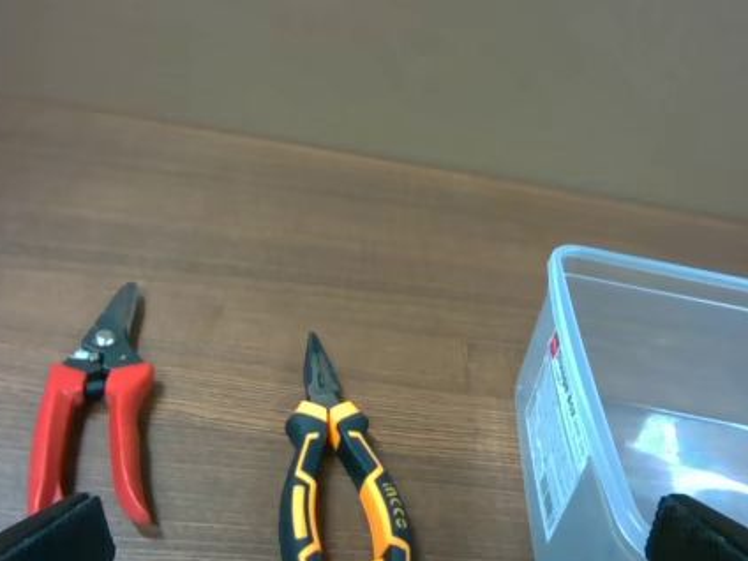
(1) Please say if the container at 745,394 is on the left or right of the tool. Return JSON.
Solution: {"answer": "right"}
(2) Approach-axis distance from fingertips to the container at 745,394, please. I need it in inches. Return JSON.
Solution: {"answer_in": 8.8}
